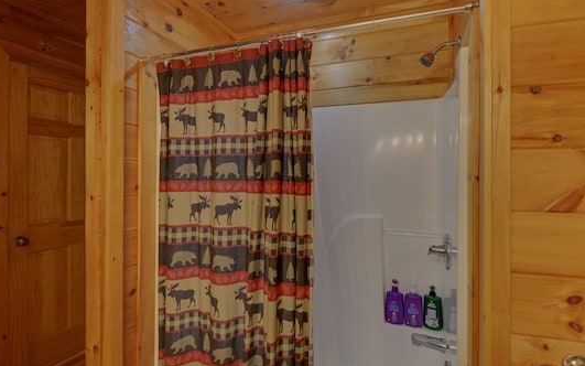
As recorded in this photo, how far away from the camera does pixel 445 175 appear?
1491mm

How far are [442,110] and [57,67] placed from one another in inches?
101

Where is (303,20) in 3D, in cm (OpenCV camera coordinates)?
(7, -93, 170)

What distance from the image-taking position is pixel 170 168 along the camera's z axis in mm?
1285

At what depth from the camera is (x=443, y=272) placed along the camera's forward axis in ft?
5.14

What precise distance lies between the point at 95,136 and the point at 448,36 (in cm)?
171

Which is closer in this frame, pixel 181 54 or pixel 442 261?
pixel 181 54

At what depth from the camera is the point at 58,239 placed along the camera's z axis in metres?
2.20

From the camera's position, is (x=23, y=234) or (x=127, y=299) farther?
(x=23, y=234)

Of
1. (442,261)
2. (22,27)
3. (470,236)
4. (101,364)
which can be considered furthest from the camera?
(22,27)

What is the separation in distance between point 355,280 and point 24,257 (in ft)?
6.96

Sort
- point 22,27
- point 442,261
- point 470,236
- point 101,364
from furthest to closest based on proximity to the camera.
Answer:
point 22,27 > point 442,261 > point 101,364 > point 470,236

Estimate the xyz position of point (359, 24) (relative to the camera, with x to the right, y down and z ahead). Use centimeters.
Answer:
(24, -55, 103)

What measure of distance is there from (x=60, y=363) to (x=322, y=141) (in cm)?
241

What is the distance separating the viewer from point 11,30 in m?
1.89

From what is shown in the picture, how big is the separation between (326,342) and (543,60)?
166 centimetres

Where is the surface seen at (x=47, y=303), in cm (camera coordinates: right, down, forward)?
(-169, 83, 213)

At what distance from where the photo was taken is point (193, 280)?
126 centimetres

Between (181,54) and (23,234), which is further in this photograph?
(23,234)

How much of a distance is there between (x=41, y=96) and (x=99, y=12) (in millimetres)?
1346

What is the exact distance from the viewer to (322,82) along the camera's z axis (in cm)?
181

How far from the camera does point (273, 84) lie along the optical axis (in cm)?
112

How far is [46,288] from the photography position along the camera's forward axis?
213 cm
